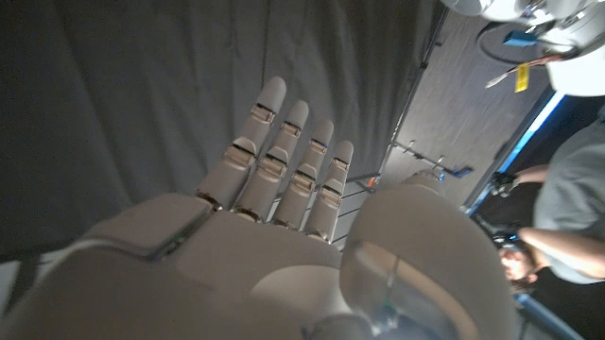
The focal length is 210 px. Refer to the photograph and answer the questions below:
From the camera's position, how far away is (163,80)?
456 mm

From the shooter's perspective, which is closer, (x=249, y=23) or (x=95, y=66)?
(x=95, y=66)

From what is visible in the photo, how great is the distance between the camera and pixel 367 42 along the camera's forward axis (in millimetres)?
693

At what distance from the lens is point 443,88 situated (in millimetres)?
1589

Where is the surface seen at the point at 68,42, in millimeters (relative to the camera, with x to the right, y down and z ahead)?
(-410, -216, 363)

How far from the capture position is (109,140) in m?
0.459

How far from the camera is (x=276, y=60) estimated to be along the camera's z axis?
55.9 centimetres

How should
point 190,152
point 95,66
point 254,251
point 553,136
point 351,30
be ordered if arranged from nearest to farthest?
point 254,251
point 95,66
point 190,152
point 351,30
point 553,136

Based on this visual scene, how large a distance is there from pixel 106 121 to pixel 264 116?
52.9 cm

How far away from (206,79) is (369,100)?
1.958ft

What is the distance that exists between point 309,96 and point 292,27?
181 millimetres

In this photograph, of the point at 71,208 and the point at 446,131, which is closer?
the point at 71,208

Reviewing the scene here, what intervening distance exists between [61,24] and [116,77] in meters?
0.091

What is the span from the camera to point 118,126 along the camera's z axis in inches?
17.90

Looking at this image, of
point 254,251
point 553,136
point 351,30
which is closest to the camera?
point 254,251

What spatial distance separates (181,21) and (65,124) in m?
0.293

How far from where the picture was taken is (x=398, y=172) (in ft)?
6.366

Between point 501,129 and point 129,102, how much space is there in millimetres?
2005

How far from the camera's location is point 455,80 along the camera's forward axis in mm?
1532

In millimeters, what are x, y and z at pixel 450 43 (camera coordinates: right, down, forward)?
(1034, -883, 1502)

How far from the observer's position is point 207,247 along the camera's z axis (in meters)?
0.063

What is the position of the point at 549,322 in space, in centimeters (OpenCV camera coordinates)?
(212.8, 117.1, 183.7)
